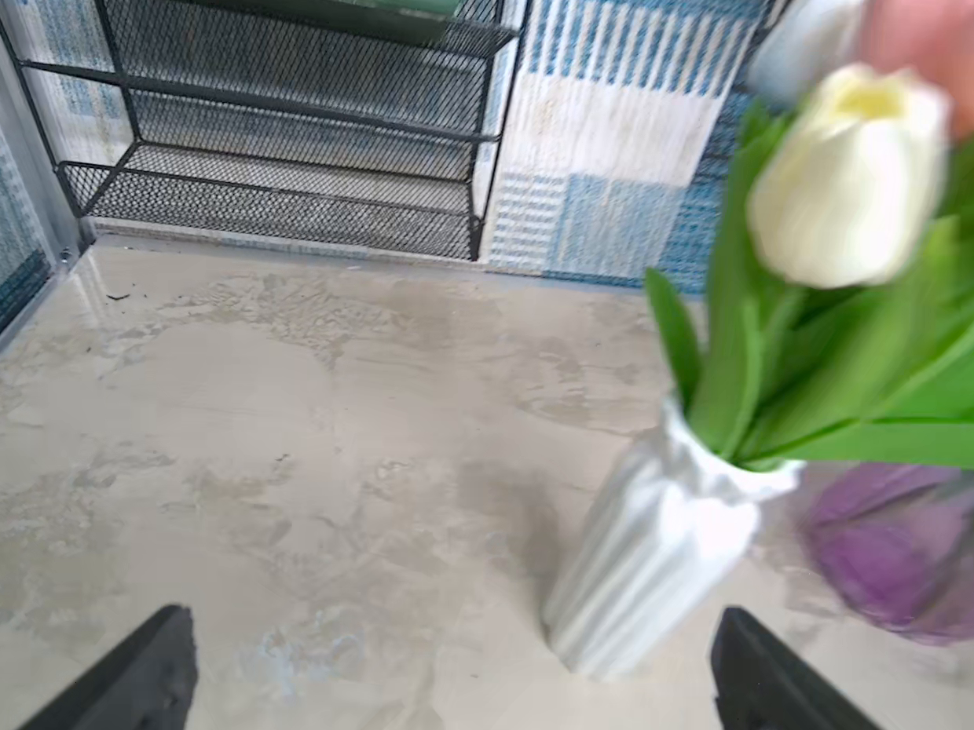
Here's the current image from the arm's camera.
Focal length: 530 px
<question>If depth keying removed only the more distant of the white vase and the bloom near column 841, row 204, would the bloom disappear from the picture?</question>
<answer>No.</answer>
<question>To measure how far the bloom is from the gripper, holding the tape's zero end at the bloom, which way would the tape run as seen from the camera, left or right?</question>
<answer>Left.</answer>
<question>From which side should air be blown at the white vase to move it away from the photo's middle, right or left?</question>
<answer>Left.</answer>
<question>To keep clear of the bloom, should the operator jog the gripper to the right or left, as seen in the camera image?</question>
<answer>Left.</answer>
